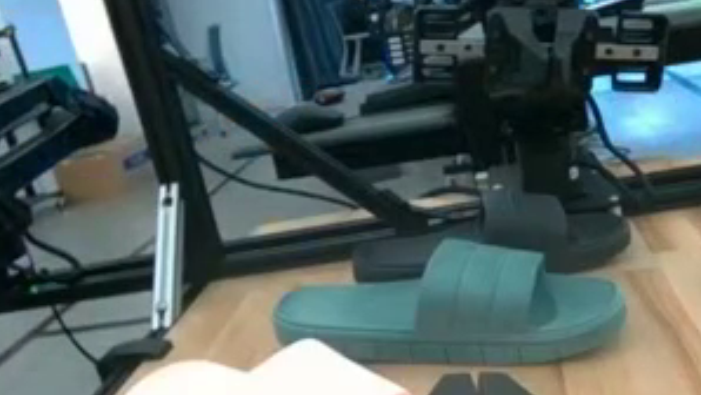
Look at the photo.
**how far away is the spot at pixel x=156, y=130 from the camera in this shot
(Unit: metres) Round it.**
around 0.76 metres

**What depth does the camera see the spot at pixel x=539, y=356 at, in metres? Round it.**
around 0.48 metres

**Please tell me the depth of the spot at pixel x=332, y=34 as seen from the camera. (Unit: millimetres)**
around 5276 millimetres

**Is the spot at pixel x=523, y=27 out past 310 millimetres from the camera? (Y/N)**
Y

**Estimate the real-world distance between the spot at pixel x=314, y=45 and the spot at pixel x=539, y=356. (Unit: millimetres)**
around 4937 millimetres

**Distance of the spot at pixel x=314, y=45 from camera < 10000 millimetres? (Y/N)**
Y

